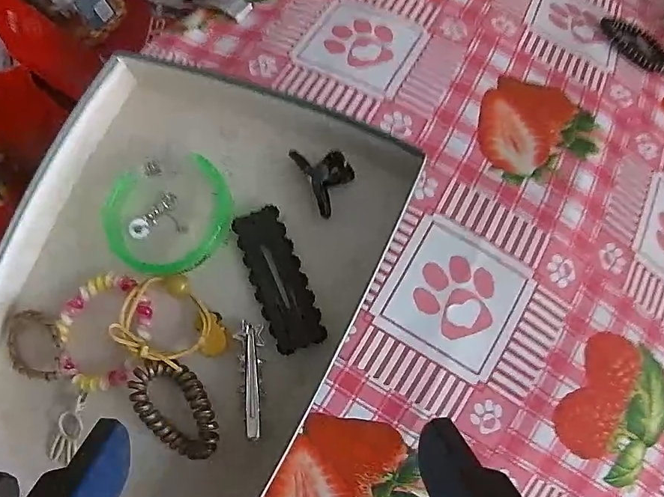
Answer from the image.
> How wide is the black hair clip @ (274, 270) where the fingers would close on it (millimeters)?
28 mm
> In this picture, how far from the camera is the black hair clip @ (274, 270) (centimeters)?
24.8 cm
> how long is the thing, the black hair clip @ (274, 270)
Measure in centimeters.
7.9 cm
